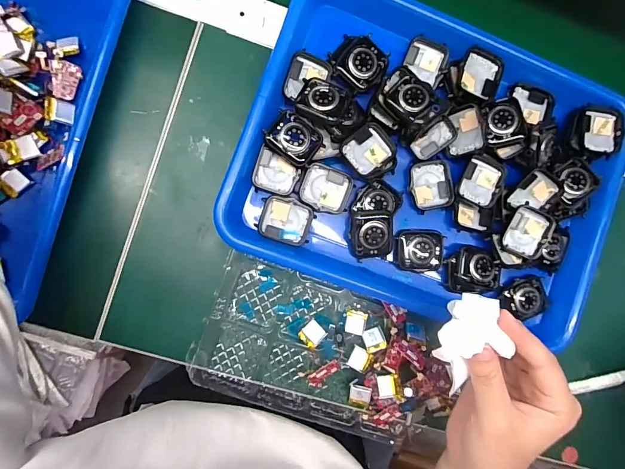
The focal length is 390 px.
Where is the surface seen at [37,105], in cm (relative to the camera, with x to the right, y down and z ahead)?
(-21.9, -10.3, 30.8)

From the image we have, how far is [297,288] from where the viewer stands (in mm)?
348

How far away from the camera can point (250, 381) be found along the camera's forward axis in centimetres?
34.5

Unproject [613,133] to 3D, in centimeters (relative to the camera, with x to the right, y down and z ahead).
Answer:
(27.2, -9.2, 35.0)

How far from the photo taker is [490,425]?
0.248 meters

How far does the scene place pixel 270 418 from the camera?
34.1 centimetres

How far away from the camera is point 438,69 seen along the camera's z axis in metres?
0.345

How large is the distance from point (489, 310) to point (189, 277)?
0.241 m

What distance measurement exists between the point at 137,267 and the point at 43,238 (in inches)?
2.84

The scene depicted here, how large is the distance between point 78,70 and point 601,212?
47.0 centimetres

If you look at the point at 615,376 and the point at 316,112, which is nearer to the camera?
the point at 316,112

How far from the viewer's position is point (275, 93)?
31.3 centimetres

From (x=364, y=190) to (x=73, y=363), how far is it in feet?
2.596

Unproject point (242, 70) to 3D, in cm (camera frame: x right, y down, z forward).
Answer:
(-6.2, -14.6, 34.5)

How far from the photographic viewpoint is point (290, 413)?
1.144 feet

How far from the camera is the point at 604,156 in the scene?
351 mm

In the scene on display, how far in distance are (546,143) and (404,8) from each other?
0.554 feet

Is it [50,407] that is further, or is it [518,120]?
[50,407]

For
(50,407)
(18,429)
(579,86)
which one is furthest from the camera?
(50,407)

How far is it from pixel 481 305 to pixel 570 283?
159 millimetres

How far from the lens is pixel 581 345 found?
1.269ft

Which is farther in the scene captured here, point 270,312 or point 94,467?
point 270,312

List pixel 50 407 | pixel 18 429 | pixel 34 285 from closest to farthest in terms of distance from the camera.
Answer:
pixel 18 429, pixel 34 285, pixel 50 407
